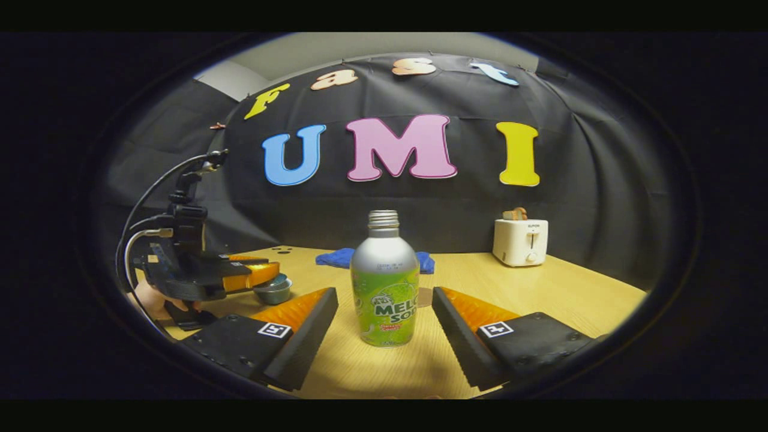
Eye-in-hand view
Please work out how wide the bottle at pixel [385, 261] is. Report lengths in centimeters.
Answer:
6.3 cm, roughly.
